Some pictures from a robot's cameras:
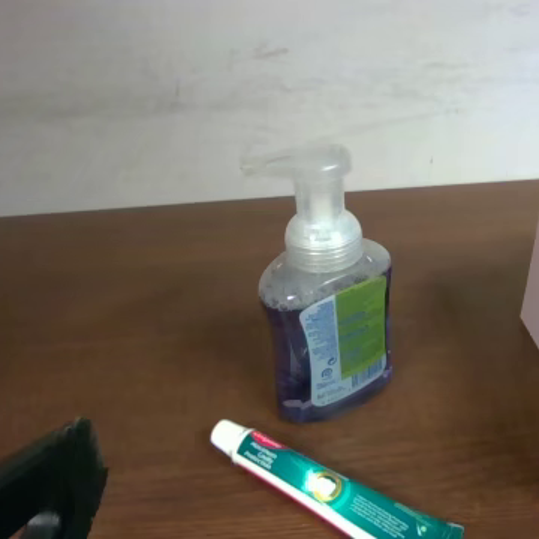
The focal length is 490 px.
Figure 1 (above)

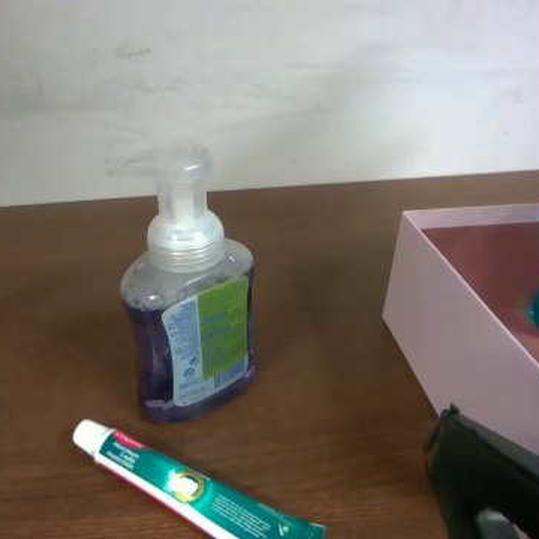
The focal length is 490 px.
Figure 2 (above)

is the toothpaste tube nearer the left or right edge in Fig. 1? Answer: right
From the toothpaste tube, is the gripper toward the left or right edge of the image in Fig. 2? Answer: right
